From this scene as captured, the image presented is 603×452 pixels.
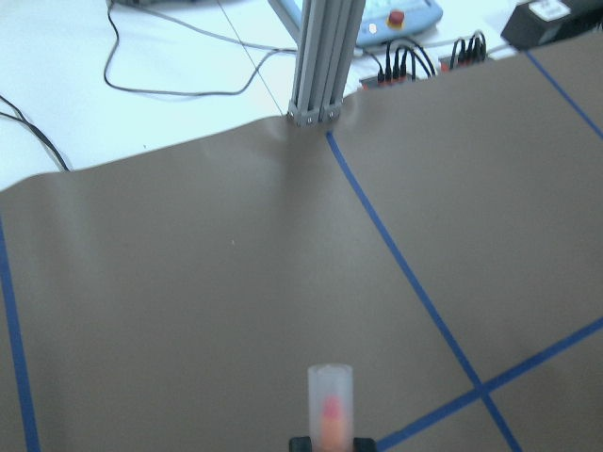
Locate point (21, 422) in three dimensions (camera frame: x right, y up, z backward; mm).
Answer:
(-247, -171, -383)

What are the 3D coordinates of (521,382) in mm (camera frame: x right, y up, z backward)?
(227, -160, -451)

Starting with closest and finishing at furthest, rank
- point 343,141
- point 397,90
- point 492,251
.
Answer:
point 492,251, point 343,141, point 397,90

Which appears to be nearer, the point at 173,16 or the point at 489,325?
the point at 489,325

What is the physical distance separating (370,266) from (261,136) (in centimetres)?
22.2

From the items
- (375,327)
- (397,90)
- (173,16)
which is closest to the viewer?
(375,327)

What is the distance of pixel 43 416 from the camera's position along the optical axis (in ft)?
1.270

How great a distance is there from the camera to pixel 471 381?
0.446 meters

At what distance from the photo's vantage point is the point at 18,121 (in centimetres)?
67.2

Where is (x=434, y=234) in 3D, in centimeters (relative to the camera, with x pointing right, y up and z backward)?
(16.1, -0.7, -53.0)

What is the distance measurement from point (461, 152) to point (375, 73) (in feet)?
0.917

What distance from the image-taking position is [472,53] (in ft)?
2.629

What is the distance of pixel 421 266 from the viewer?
0.505 meters

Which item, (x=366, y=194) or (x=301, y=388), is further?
(x=366, y=194)

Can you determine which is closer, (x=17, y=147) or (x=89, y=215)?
(x=89, y=215)

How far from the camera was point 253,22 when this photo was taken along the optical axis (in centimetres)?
84.6

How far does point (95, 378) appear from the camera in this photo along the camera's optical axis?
40.8 cm

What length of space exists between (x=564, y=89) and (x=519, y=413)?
0.519 m

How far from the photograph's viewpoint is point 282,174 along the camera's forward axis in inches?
21.51

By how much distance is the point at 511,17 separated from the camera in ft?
2.880

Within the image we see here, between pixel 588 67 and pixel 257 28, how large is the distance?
23.03 inches

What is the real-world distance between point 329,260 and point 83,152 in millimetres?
424

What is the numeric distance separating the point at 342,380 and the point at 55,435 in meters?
0.350
